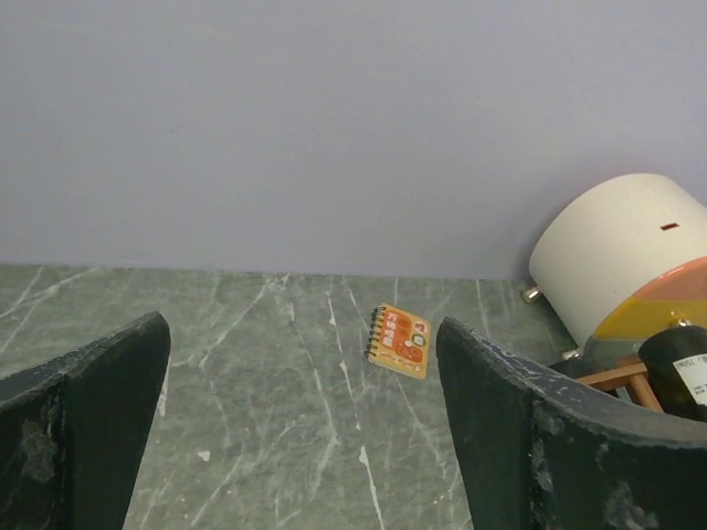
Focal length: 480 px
> Distance from the jaw tips to the dark bottle at pixel (x=706, y=391) along the approach axis? Answer in a sentence.
The axial distance from the jaws to the dark bottle at pixel (x=706, y=391) is 0.094 metres.
> My fingers vs the dark bottle at pixel (x=706, y=391): how far apart, left to right? Answer in a sentence.
The off-center distance of the dark bottle at pixel (x=706, y=391) from the gripper centerline is 0.334 metres right.
